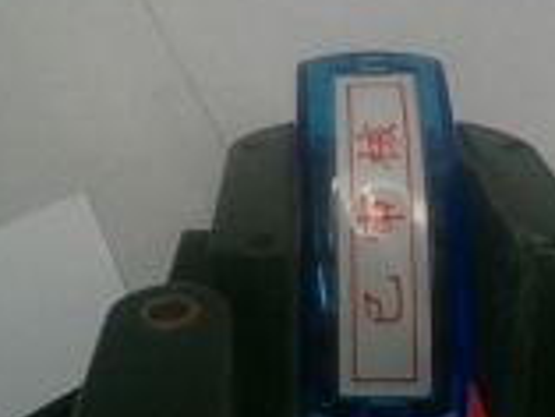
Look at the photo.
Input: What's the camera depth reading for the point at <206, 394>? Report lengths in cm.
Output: 6.2
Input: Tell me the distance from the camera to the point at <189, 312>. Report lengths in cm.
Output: 7.2
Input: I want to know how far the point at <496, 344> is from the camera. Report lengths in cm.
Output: 8.1
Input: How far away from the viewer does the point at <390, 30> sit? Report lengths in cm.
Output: 17.0
